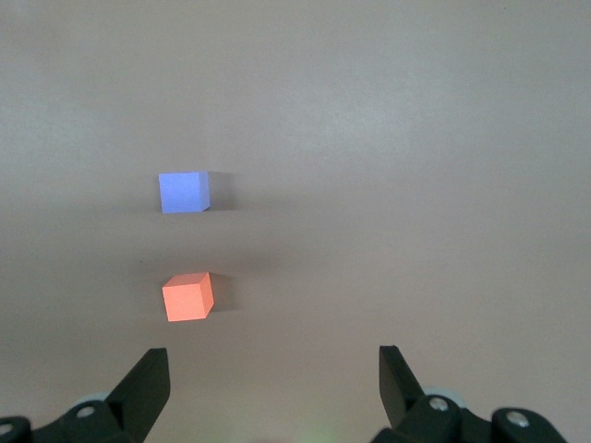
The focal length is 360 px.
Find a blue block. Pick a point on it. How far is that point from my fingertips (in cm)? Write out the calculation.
Where the fingertips would meet: at (274, 352), depth ≈ 16.4 cm
Blue block: at (183, 189), depth ≈ 54.0 cm
Forward = object depth - fingertip depth = 54.0 - 16.4 = 37.6 cm
Right of the fingertips ≈ -16.2 cm
Down from the fingertips ≈ -11.0 cm
Total distance = √(forward² + right² + down²) = √(37.6² + (-16.2)² + (-11.0)²) = 42.4 cm
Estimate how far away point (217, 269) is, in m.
0.633
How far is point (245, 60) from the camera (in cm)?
56.2
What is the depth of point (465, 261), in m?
0.626
